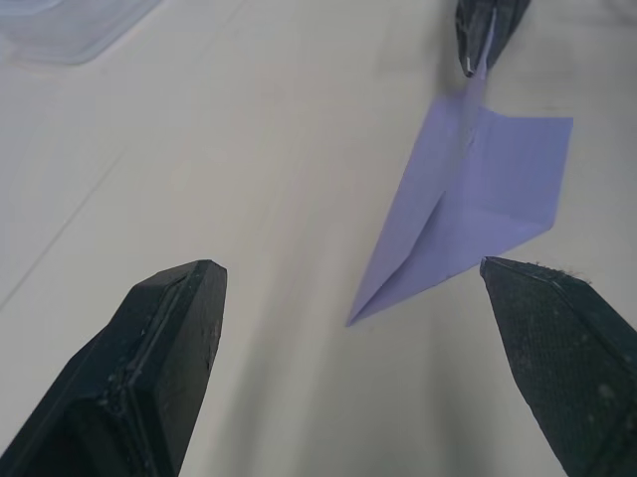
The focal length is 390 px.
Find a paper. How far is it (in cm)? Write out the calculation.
Location: (479, 193)
Edge pixels: (401, 182), (536, 235)
Apparent span = sqrt((536 - 401)**2 + (235 - 182)**2) = 145 px
Real span ~ 7.4 cm
Depth = focal length * real span / apparent span = 390 * 7.4 / 145 = 19.9 cm
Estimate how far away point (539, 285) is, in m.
0.07
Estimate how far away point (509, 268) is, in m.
0.09
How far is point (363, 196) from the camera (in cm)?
22.8
